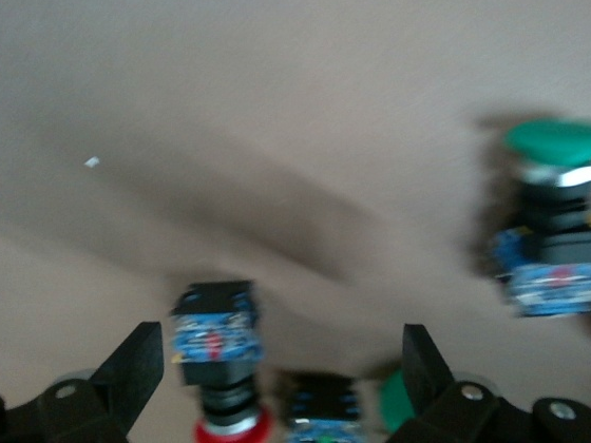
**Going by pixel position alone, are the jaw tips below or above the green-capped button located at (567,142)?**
In the photo, the jaw tips are below the green-capped button located at (567,142).

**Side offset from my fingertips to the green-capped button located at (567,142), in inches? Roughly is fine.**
I'd say 4 in to the right.

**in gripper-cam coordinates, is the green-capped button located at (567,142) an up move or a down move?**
Up, toward the green-capped button located at (567,142).

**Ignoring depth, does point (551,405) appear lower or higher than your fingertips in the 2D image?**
Point (551,405) is lower in the 2D image.

